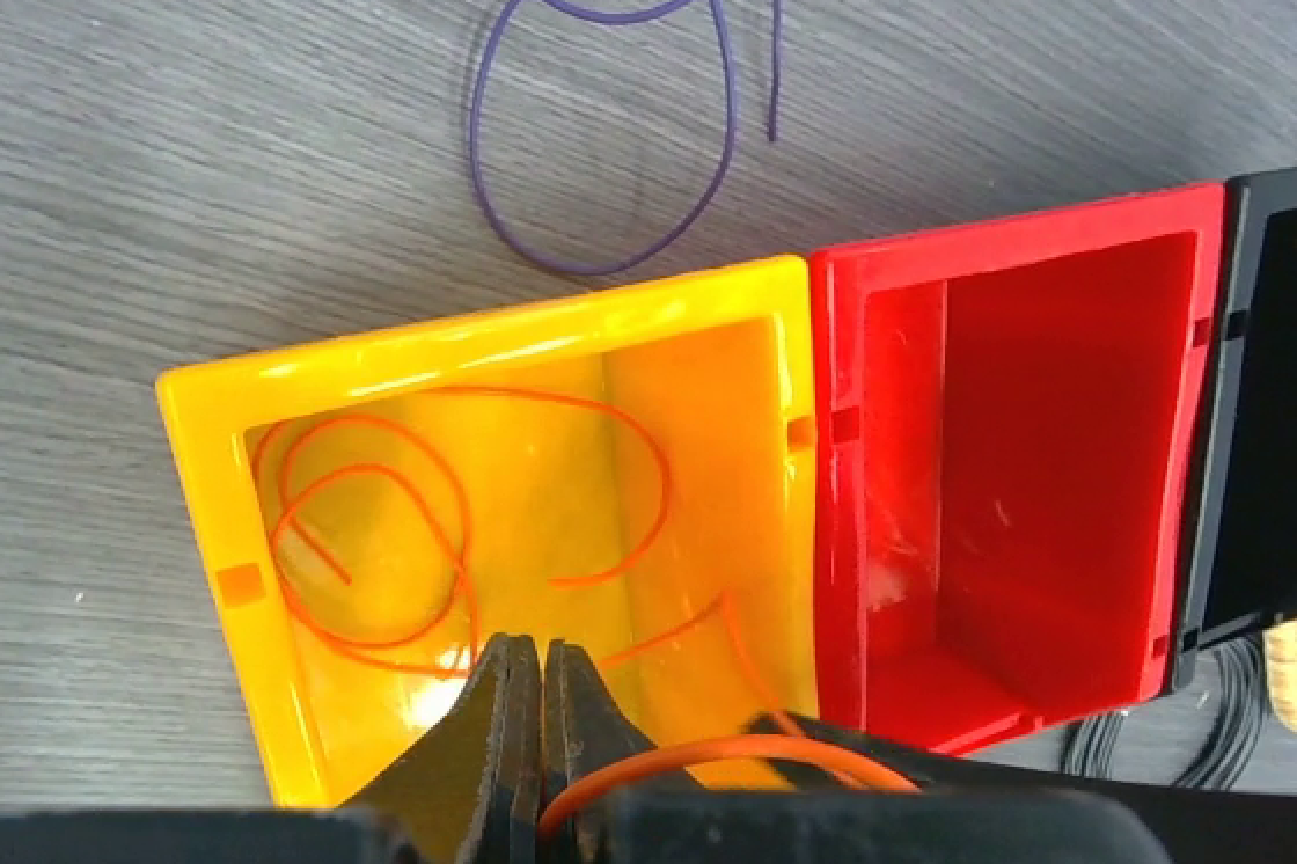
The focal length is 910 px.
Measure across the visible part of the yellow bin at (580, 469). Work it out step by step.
Physical span ~ 11.7 cm
Edge pixels: (213, 594), (813, 485)
Apparent span = sqrt((813 - 213)**2 + (594 - 485)**2) = 610 px
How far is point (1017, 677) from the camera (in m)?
0.297
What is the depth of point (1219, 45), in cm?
30.0
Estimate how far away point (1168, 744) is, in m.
0.414
